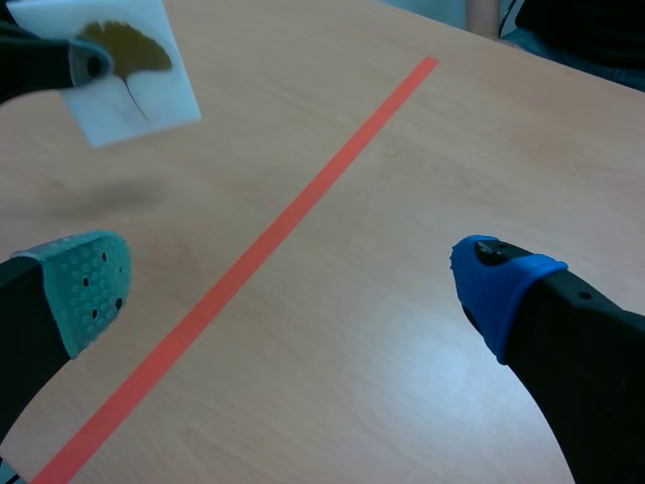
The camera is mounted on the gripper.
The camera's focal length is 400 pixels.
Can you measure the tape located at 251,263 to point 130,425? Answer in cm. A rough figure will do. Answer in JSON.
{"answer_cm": 15}
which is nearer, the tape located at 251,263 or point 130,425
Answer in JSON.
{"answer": "point 130,425"}
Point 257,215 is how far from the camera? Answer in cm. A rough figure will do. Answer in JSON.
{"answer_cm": 38}
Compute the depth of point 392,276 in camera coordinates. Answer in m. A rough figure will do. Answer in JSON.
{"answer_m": 0.35}
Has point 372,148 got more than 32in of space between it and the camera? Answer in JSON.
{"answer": false}
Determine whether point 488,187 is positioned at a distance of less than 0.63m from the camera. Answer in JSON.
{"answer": true}
